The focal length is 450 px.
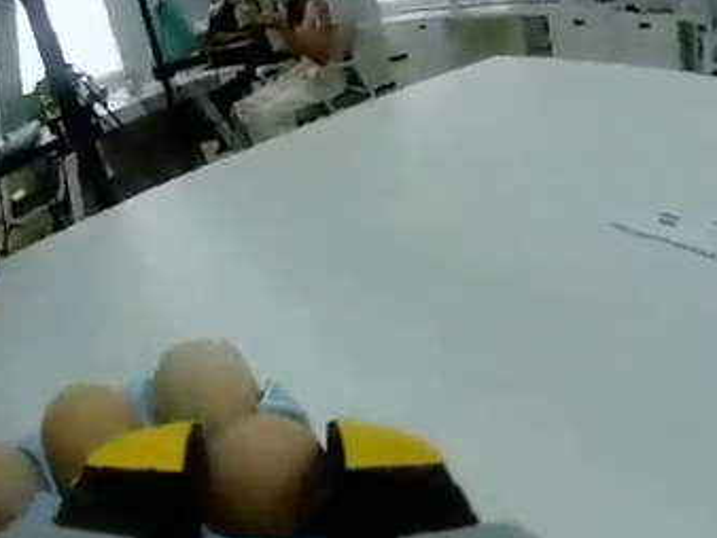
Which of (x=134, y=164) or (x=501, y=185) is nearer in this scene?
(x=501, y=185)

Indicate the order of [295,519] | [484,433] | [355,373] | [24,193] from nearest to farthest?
[295,519] → [484,433] → [355,373] → [24,193]

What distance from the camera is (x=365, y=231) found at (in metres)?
0.322

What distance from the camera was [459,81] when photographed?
0.701m

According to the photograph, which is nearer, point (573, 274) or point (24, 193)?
point (573, 274)

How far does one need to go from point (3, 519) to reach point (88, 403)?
0.057m

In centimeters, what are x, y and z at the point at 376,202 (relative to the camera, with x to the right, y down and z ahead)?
(1.5, -5.4, 36.1)

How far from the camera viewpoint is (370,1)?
3855mm

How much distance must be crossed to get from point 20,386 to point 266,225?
22.7cm

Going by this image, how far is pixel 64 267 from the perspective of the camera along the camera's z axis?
351 millimetres

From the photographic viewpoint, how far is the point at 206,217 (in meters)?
0.396

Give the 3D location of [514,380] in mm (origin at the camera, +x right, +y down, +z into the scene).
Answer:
(71, 50, 186)

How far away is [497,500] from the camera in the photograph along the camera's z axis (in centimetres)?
14.0

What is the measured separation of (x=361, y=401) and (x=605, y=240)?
18.6cm

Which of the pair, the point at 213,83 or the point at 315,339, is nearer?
the point at 315,339

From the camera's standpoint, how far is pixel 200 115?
1903mm

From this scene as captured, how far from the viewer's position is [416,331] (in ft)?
0.739

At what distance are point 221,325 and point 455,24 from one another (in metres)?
3.027

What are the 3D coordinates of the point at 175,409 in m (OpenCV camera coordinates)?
(-0.062, 0.052, 0.143)

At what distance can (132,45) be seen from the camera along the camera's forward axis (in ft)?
11.631

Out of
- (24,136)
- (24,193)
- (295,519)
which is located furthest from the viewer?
(24,193)

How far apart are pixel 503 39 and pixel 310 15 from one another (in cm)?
189.1

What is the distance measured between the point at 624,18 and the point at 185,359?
2488mm
